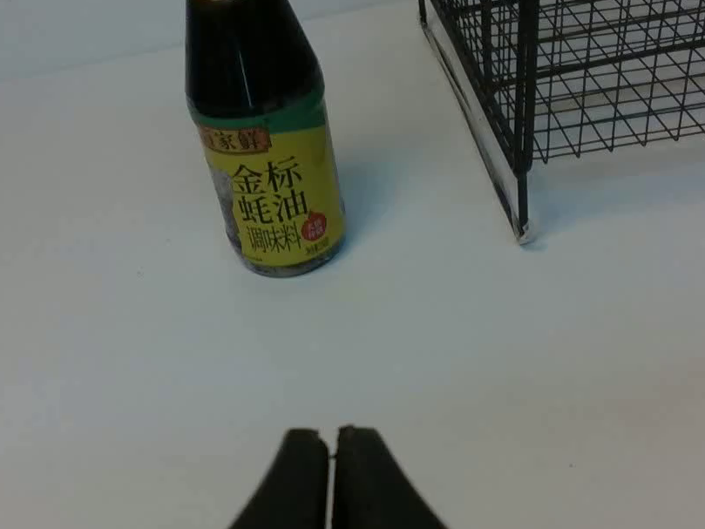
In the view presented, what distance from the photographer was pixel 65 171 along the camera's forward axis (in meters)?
0.45

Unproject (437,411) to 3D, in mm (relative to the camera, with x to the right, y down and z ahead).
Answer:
(32, 55, 292)

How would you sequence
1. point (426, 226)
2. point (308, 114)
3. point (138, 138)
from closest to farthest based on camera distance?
point (308, 114)
point (426, 226)
point (138, 138)

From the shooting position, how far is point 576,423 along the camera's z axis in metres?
0.28

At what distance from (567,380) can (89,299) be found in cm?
21.5

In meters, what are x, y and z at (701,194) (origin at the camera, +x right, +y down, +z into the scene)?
(0.159, -0.032, 0.370)

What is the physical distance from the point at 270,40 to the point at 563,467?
0.18m

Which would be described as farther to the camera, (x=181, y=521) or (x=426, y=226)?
(x=426, y=226)

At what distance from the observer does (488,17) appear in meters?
0.35

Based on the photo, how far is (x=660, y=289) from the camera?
328 mm

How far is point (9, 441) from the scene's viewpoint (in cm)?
30.2

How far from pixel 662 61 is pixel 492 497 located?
1.004ft

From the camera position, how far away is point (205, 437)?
0.965 ft

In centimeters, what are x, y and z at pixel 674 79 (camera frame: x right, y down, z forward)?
(17.4, -10.0, 44.2)

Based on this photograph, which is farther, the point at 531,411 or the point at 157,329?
the point at 157,329

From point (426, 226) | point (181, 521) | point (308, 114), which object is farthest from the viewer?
point (426, 226)

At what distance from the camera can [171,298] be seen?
1.167ft

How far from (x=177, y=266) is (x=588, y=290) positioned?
18.7 centimetres

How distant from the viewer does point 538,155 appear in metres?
0.41

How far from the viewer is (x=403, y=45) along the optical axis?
517mm

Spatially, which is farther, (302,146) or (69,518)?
(302,146)

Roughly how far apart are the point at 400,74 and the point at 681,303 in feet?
0.78

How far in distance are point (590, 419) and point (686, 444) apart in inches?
1.23
